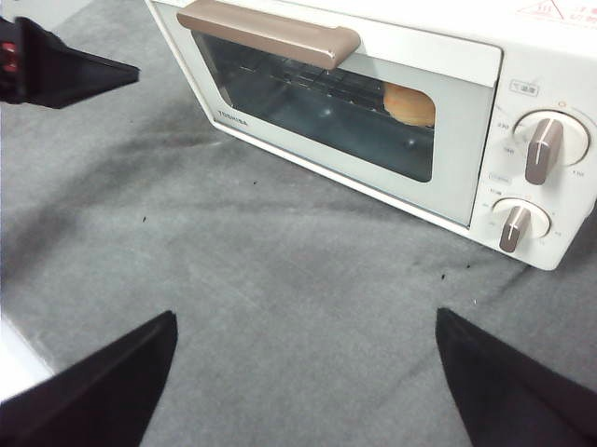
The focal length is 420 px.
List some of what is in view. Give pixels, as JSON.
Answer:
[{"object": "oven", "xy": [373, 103]}]

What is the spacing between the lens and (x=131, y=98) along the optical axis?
597 millimetres

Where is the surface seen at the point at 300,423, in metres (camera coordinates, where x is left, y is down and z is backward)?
(0.004, 0.151, -0.315)

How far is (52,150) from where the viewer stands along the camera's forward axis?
22.22 inches

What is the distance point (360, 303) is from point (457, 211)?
11.0 cm

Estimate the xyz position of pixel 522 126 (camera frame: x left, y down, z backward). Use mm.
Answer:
(-116, -51, -226)

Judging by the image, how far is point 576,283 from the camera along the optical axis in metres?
0.332

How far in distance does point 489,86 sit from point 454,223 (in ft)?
0.469

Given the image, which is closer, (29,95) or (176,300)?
(29,95)

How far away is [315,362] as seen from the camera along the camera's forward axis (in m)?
0.338

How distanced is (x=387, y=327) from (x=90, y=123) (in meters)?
0.489

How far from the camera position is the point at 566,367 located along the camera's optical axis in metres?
0.301

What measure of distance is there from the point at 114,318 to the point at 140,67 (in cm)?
40.8

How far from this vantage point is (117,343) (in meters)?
0.101

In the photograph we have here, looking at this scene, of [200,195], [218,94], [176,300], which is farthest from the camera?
[200,195]

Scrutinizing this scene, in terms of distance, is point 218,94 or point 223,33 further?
point 218,94

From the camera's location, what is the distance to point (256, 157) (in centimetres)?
48.2

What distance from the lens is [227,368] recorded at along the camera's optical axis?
0.350 metres
